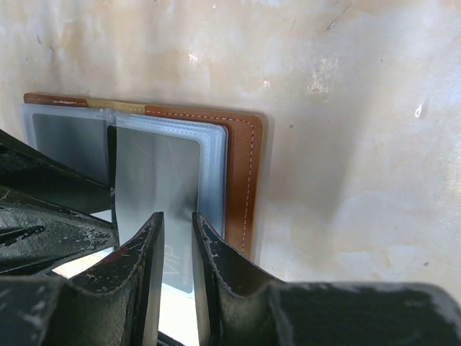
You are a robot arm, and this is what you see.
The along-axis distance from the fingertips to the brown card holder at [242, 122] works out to 2.0 centimetres.
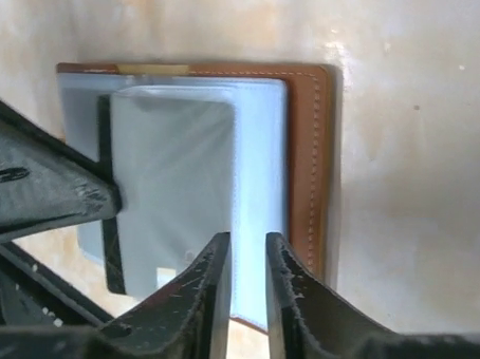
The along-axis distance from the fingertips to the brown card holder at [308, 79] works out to 3.7 centimetres.
